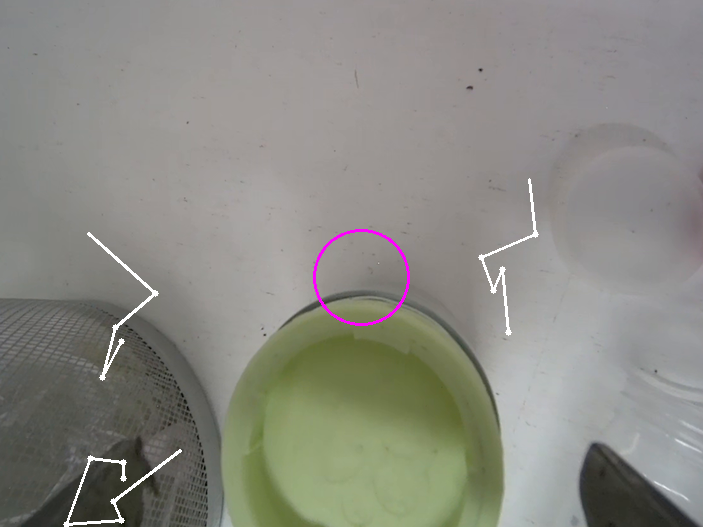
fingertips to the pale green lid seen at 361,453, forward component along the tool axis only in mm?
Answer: 21 millimetres
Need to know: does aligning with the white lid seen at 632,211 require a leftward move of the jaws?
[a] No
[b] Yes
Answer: [a] No
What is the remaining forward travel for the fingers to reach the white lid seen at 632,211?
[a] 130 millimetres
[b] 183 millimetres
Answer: [a] 130 millimetres
